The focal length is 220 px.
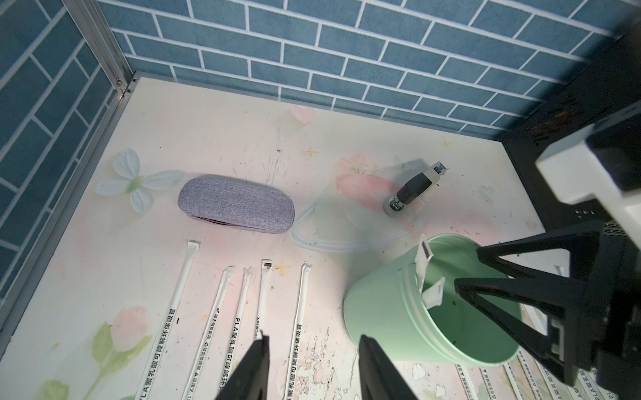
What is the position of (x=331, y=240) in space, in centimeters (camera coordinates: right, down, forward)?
(3.0, 4.0, 36.0)

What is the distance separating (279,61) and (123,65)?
29.6 centimetres

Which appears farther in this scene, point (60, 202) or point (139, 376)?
point (60, 202)

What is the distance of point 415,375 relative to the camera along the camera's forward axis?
0.302 meters

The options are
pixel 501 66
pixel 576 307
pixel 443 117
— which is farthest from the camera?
pixel 443 117

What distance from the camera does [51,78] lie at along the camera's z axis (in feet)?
1.069

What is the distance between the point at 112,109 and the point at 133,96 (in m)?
0.040

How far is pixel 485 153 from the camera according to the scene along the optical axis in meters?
0.529

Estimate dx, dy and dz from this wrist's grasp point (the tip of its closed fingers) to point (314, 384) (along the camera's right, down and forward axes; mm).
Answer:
(2, 146, 181)

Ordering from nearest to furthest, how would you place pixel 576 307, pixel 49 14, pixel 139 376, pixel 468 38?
pixel 576 307
pixel 139 376
pixel 49 14
pixel 468 38

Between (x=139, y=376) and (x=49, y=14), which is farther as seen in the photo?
(x=49, y=14)

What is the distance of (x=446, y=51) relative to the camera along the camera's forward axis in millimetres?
415

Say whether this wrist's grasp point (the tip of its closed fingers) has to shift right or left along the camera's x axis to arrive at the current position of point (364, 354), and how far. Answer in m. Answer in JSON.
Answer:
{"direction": "right", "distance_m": 0.019}

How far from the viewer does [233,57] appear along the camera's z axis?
1.409 ft

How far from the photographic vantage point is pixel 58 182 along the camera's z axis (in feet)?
1.137

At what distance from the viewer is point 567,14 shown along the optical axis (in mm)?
366

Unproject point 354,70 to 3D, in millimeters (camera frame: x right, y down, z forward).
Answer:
(83, -268, 448)

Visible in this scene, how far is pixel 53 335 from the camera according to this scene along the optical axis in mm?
249

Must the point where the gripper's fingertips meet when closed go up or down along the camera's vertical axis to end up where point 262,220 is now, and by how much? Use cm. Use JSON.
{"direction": "up", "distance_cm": 4.2}

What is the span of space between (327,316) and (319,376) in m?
0.065

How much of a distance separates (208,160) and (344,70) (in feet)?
1.012

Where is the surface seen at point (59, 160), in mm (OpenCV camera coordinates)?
(-392, -80, 347)

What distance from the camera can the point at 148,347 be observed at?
261mm

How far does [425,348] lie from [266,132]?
0.393 metres

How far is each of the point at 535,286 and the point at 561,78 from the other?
557mm

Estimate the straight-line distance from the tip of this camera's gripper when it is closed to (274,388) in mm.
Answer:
228

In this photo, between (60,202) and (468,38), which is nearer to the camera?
(60,202)
